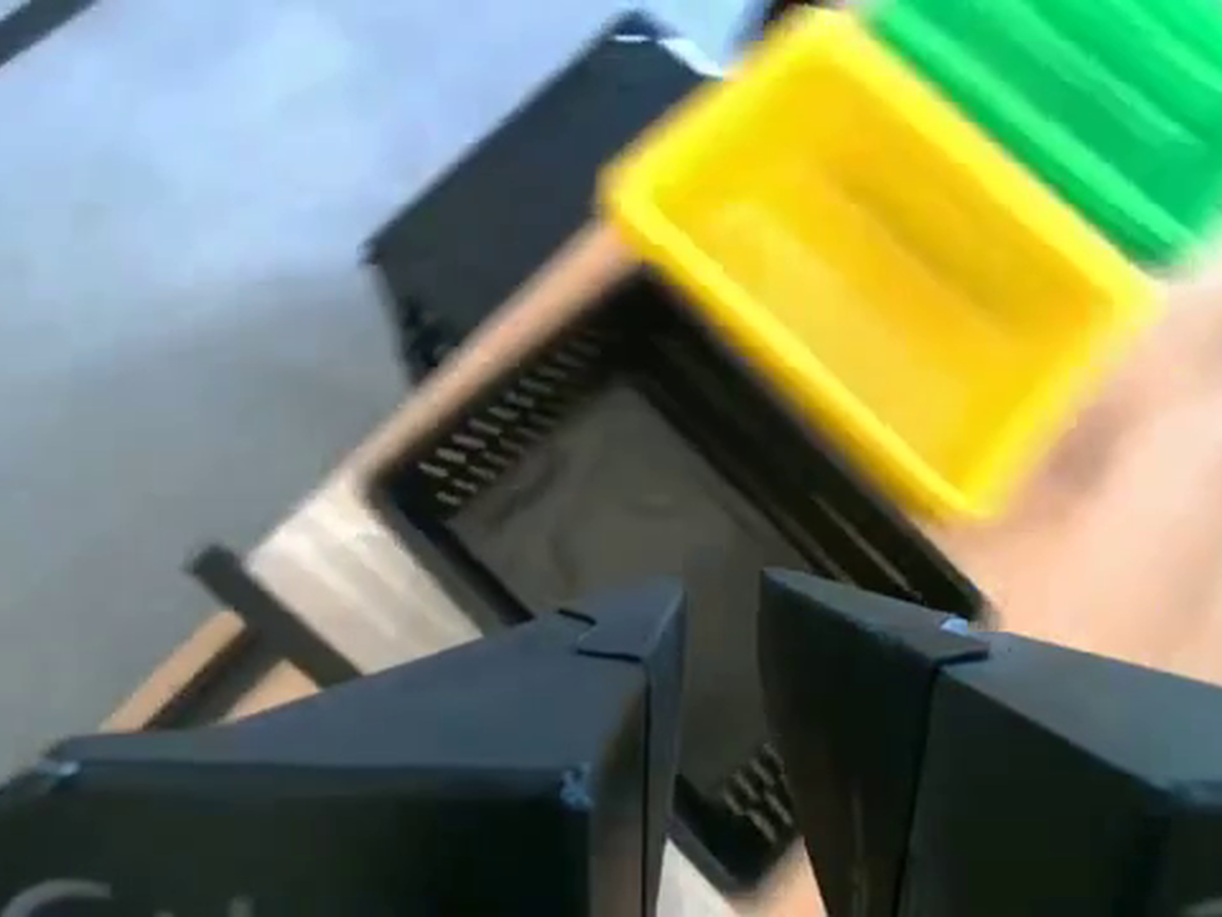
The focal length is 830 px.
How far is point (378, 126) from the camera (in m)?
1.381
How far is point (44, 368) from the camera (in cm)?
117.7
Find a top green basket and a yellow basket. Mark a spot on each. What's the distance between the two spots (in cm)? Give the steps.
Top green basket: pixel (1136, 92), depth ≈ 36.2 cm
Yellow basket: pixel (899, 276), depth ≈ 33.9 cm
Gap in the image plane ≈ 14.3 cm
Depth gap = 36.2 − 33.9 = 2.3 cm
Total distance = √(gap in the image plane² + depth gap²) = √(14.3² + 2.3²) = 14.5 cm
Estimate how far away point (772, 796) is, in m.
0.243
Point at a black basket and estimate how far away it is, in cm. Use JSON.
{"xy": [622, 469], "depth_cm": 30.3}
